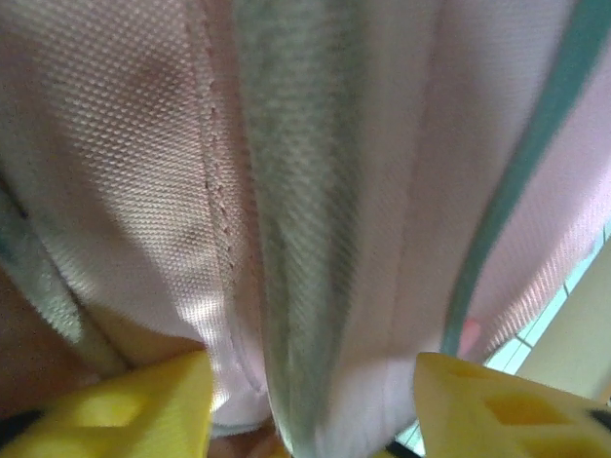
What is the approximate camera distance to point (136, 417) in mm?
63

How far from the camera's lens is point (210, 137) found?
64 millimetres

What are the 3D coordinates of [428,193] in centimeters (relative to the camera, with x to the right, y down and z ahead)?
(2.8, -0.8, 8.7)

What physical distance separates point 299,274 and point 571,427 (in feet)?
0.173

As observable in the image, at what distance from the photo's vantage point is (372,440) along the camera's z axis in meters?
0.131

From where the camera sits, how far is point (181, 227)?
7.1 centimetres

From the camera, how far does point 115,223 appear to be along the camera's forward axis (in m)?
0.065

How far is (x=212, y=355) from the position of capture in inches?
3.72

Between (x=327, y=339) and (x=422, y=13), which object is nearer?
(x=422, y=13)

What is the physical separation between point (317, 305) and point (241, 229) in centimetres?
2.4

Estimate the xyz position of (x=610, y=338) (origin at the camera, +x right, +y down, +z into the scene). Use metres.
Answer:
(0.485, 0.174, 0.606)

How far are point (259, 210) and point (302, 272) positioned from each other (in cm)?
1.6

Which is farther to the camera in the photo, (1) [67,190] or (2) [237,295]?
(2) [237,295]

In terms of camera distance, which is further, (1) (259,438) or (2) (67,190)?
(1) (259,438)

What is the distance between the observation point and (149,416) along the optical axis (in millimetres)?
64

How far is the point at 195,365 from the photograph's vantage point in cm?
8.1

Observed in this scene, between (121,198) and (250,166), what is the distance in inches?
0.88

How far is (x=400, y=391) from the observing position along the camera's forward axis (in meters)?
0.127

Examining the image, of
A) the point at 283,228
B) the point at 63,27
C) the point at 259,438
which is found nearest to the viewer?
the point at 63,27

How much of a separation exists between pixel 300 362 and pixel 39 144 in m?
0.071

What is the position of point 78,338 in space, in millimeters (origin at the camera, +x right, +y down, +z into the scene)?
(-43, 21, 73)

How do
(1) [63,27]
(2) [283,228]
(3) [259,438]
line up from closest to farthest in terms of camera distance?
(1) [63,27], (2) [283,228], (3) [259,438]
